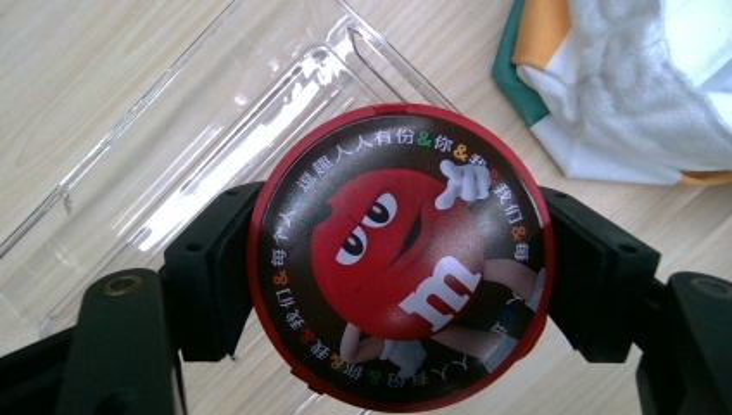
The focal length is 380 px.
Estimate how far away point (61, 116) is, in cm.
23.6
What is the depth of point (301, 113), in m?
0.227
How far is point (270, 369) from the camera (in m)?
0.226
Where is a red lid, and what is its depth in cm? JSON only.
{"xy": [399, 248], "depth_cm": 8.0}
